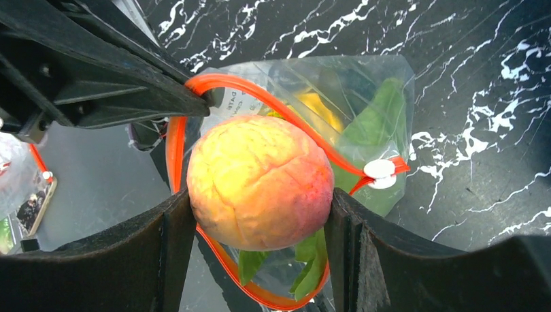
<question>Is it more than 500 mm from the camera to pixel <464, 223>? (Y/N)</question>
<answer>N</answer>
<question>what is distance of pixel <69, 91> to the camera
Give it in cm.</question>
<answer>15.7</answer>
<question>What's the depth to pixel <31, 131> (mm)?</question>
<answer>159</answer>
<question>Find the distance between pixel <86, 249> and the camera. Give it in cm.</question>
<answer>7.0</answer>
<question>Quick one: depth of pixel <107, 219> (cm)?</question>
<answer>55.7</answer>
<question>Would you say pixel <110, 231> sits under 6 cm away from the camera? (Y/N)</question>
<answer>N</answer>
